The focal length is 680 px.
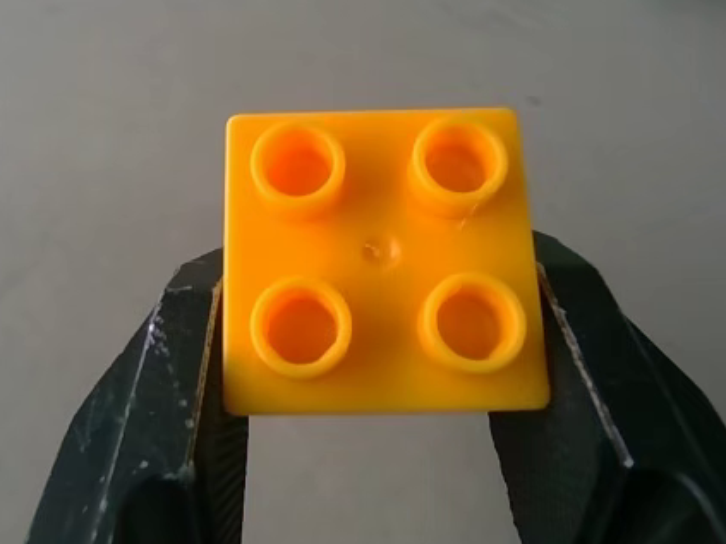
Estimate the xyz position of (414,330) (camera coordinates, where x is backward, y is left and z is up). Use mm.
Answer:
(-73, -5, -6)

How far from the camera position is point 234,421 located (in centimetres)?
7.5

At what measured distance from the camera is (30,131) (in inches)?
5.15

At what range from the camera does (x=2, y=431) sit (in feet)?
0.36

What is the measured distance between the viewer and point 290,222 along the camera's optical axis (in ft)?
0.25

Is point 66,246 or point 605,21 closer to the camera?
point 66,246

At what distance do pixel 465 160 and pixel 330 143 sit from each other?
0.053 ft

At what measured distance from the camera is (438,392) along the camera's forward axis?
0.07 metres

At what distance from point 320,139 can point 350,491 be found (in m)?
0.05

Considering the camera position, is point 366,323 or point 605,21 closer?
point 366,323

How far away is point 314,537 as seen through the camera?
0.313ft

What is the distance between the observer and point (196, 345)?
70 mm

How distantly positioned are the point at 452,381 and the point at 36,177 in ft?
0.32

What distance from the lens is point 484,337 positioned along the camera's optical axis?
0.246ft

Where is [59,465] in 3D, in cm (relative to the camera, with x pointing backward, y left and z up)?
(-6.0, 2.8, -1.8)

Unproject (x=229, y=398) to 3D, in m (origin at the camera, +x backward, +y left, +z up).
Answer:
(-0.071, 0.014, -0.013)

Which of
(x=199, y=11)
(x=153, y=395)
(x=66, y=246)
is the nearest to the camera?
(x=153, y=395)

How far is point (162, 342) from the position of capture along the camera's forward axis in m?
0.07

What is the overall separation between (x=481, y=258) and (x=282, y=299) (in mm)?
22

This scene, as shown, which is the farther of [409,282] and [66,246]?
[66,246]

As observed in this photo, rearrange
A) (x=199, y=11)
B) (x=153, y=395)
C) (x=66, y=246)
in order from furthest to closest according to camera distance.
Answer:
(x=199, y=11)
(x=66, y=246)
(x=153, y=395)

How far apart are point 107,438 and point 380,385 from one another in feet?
0.09
